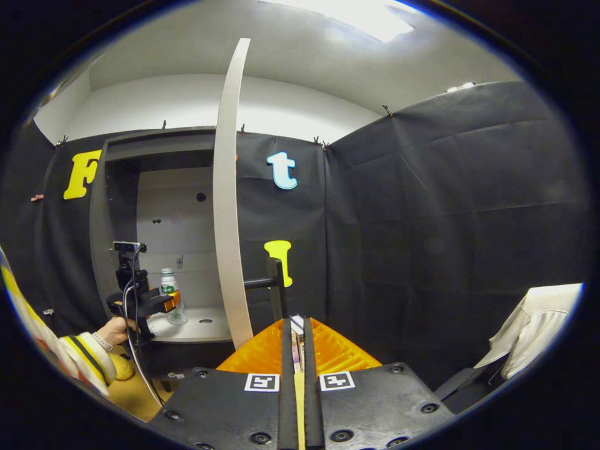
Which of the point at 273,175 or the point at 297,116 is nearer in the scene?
the point at 273,175

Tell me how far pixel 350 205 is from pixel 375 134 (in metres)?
0.515

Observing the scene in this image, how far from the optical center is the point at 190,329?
425 mm

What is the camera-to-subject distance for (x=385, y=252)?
3.160 ft

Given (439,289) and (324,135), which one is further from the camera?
(324,135)

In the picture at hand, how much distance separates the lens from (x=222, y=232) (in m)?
0.111

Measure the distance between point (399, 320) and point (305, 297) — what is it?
1.838 feet

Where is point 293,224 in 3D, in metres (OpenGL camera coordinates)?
(-0.037, 0.002, -1.138)

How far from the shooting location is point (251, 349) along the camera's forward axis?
0.084 m

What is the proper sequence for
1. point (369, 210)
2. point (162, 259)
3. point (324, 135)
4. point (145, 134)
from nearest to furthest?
point (145, 134), point (162, 259), point (369, 210), point (324, 135)

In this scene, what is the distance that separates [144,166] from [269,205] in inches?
27.17

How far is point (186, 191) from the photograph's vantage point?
67.1 cm

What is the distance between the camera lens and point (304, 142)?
4.224 ft

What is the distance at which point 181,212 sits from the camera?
25.60 inches

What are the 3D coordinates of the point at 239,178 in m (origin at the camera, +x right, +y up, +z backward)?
(-0.323, 0.287, -1.019)

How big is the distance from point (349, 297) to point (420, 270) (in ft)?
1.680

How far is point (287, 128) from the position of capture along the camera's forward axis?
55.67 inches

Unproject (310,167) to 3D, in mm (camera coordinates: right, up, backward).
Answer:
(70, 431, -1266)

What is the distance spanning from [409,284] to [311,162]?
1.022 m

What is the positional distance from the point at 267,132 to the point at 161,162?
3.109 ft

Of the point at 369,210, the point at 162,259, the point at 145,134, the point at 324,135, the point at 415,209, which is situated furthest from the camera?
the point at 324,135

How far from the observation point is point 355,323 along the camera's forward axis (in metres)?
1.083

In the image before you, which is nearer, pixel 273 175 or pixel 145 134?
pixel 145 134
